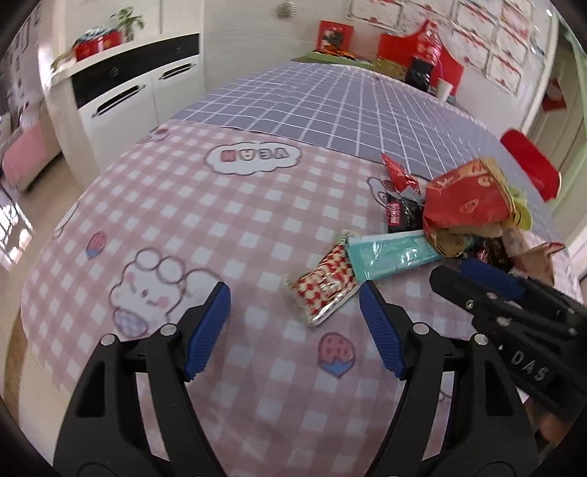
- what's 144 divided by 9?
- 144 divided by 9 is 16.
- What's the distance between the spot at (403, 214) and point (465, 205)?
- 56 millimetres
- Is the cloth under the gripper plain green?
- No, it's a pale pink checked cloth with cartoon prints on it.
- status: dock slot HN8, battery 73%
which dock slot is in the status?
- Slot HN8.
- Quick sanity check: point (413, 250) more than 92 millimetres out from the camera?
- yes
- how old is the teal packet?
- Can't tell from a photo.
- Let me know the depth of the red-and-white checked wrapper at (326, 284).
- 127 millimetres
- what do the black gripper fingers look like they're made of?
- They look like black plastic.
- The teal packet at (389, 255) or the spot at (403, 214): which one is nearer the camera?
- the teal packet
